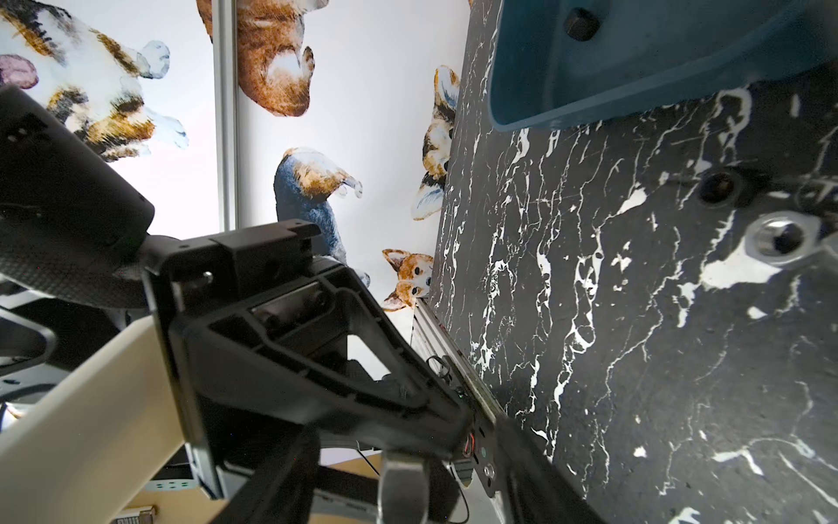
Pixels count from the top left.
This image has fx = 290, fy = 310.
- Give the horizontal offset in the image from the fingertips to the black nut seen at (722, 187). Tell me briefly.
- Just about 174 millimeters to the right.
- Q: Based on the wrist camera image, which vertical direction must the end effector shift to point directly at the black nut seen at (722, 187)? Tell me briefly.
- Move the hand up.
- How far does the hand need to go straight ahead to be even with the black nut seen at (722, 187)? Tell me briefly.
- 103 millimeters along the approach axis.
